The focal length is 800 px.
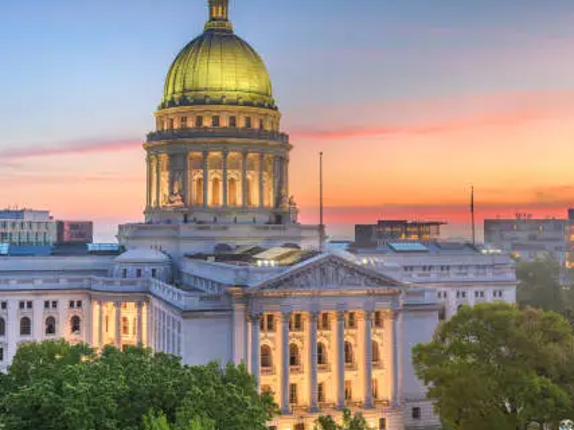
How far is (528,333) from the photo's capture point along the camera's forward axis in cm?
6175

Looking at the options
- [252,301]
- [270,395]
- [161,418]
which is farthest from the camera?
[252,301]

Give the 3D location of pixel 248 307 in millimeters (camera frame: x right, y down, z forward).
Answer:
(-3536, 8338, 72173)

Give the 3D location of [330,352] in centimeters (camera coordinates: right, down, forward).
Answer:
(396, 1279, 7450)

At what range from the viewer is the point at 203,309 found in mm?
72179

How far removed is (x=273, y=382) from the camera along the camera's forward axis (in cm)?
7255

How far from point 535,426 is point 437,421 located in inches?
532

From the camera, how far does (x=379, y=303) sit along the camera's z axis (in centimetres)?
7600

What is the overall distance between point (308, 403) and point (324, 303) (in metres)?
9.22

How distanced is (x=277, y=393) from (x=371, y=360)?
9.69 meters

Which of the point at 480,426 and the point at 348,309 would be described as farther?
the point at 348,309

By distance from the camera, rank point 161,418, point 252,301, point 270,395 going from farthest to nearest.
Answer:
1. point 252,301
2. point 270,395
3. point 161,418

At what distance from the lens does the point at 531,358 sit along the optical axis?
60.9 metres

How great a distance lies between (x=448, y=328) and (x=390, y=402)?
13592 millimetres

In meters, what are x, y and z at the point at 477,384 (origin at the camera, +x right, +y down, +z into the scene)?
(13.91, 12.42, 59.24)

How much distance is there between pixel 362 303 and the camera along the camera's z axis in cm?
7510

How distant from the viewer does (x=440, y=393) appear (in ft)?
203

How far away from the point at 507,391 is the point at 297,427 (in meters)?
20.7

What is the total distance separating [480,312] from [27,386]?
35295 mm

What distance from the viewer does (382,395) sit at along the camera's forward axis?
76515 millimetres

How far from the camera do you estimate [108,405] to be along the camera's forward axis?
4140cm

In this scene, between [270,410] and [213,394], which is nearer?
[213,394]

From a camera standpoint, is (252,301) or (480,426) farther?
(252,301)
